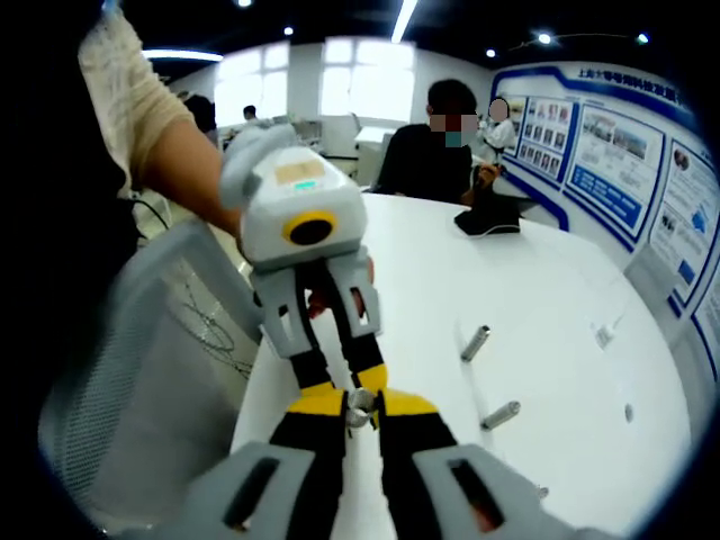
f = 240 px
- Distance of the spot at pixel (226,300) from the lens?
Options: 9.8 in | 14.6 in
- 9.8 in
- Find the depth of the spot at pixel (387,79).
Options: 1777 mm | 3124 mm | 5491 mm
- 3124 mm
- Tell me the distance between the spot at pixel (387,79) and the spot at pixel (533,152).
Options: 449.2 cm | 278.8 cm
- 278.8 cm
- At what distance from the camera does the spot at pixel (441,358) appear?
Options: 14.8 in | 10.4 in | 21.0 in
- 10.4 in
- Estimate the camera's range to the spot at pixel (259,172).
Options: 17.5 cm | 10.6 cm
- 10.6 cm
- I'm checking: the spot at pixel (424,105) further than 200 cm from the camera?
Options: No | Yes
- Yes
